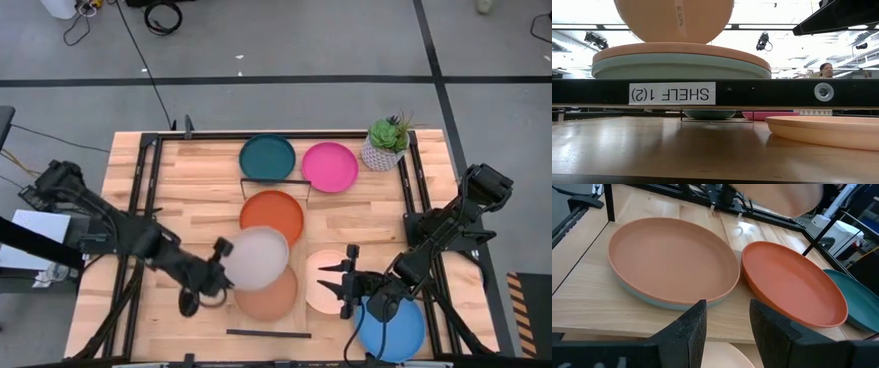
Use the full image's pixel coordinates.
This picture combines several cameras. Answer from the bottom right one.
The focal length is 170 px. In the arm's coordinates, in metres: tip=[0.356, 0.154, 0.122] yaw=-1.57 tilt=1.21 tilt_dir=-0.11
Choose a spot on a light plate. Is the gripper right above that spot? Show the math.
Light plate: pixel (649, 297)
Going straight down, the gripper lands at: (697, 360)
Error right in the image ~ -0.064 m
Error up in the image ~ 0.049 m
Image right, in the arm's axes = (cos(yaw), sin(yaw)) = (cos(-1.57), sin(-1.57)) = (0.001, -1.000)
Image up, in the arm's axes = (-sin(yaw), cos(yaw)) = (1.000, 0.001)
Move = error right * image right + error up * image up = -0.064 * (0.001, -1.000) + 0.049 * (1.000, 0.001) = (0.049, 0.064) m
Target = tip + move = (0.356, 0.154) + (0.049, 0.064) = (0.405, 0.218) m
Length of the move = sqrt(0.049**2 + 0.064**2) = 0.081 m
Lined up (within 0.02 m)? 0.081 >= 0.02, so no
